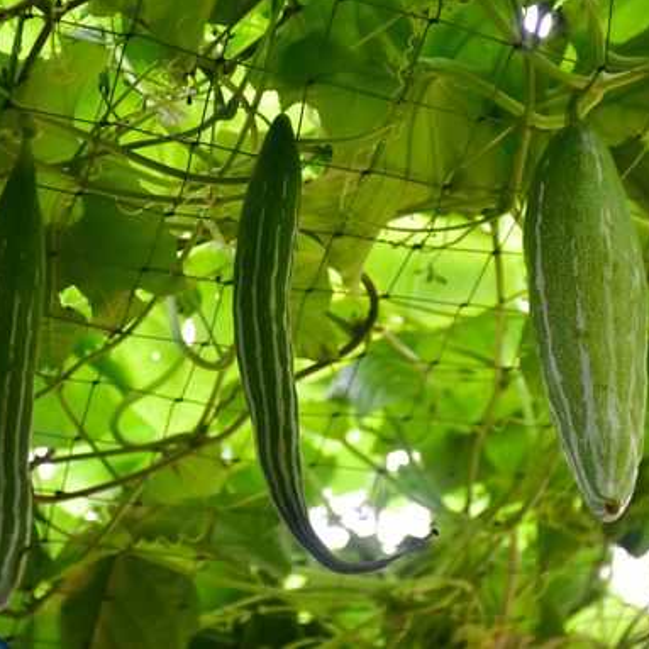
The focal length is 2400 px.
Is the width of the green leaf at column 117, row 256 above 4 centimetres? yes
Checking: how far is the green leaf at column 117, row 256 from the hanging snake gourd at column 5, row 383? about 46.1 centimetres
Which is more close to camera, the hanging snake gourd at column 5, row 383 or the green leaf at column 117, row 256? the hanging snake gourd
